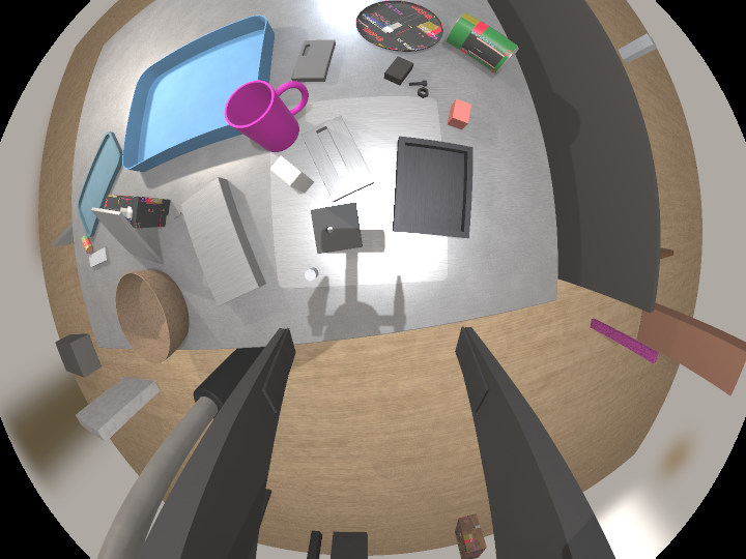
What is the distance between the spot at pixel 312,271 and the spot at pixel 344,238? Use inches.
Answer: 2.6
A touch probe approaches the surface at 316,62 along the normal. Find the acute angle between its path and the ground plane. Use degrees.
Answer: 90
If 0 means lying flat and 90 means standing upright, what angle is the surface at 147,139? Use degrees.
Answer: 0
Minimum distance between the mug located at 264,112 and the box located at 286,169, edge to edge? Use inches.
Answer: 1.5
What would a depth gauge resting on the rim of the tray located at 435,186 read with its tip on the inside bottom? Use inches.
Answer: 0.5
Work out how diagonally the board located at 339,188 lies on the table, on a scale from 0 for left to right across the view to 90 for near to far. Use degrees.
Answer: 65
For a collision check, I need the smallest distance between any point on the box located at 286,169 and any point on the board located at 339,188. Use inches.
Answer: 0.5
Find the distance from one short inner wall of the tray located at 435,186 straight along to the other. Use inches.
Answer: 4.8
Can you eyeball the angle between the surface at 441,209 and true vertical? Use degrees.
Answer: 90
